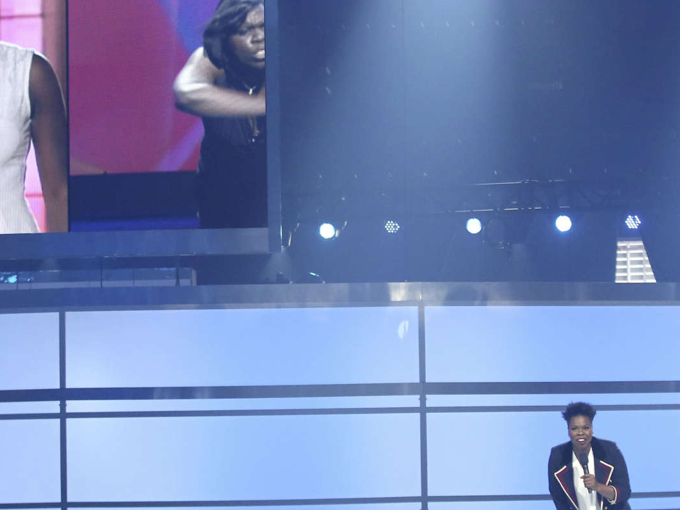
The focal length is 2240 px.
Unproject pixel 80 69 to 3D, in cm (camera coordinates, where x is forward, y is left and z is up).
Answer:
(1749, 202, 144)

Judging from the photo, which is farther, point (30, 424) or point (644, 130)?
point (644, 130)

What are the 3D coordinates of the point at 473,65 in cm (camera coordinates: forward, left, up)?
(2500, -149, 211)

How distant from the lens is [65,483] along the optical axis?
1622 cm

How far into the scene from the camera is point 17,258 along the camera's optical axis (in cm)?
1751

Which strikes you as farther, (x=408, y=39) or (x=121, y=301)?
(x=408, y=39)

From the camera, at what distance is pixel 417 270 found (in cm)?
2666

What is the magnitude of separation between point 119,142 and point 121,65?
60cm

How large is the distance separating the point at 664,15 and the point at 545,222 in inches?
113

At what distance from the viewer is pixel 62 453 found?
1624 cm

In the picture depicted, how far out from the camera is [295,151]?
1000 inches

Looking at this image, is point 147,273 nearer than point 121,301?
No

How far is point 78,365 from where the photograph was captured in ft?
53.5

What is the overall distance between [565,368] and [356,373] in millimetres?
1494

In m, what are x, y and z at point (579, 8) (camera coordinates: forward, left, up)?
(25.16, -2.69, 2.77)

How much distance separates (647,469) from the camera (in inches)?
632

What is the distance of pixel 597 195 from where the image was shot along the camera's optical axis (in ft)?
84.0

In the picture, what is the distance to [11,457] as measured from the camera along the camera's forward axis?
53.6ft

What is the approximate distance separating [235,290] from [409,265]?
34.9 feet

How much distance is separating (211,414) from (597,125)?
34.6ft

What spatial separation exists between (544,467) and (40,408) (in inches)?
145
